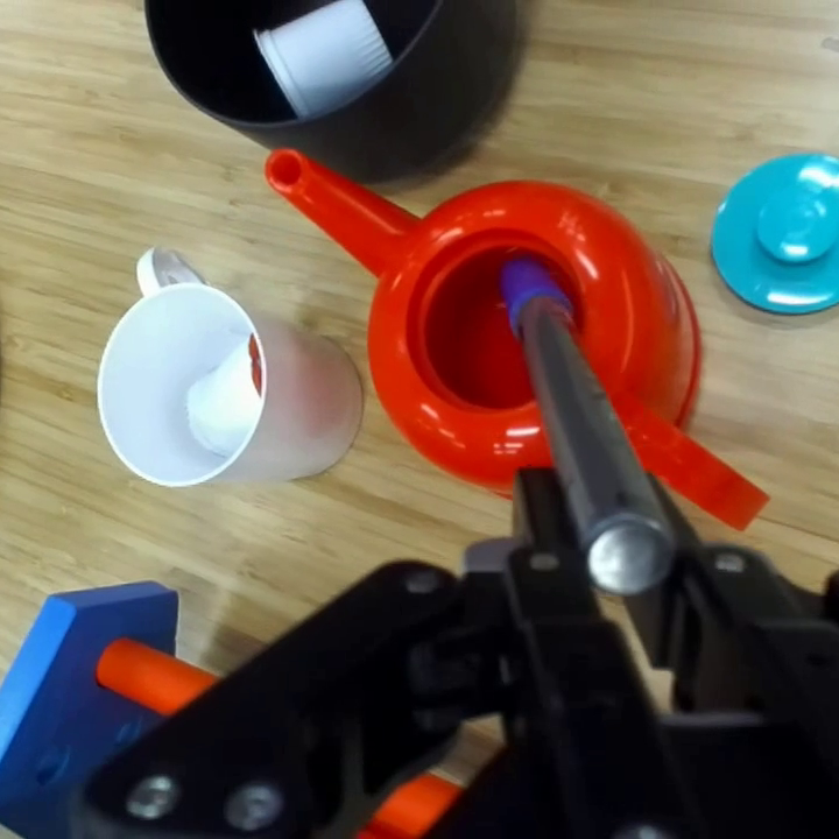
Input: How long is the white cup at x=202, y=427 in actual size? Tell me briefly.
Output: Roughly 9.7 centimetres at its longest.
Input: What's the minimum gripper opening that fits around the white cup at x=202, y=427? Tell me briefly.
Output: Maybe 6.9 centimetres.
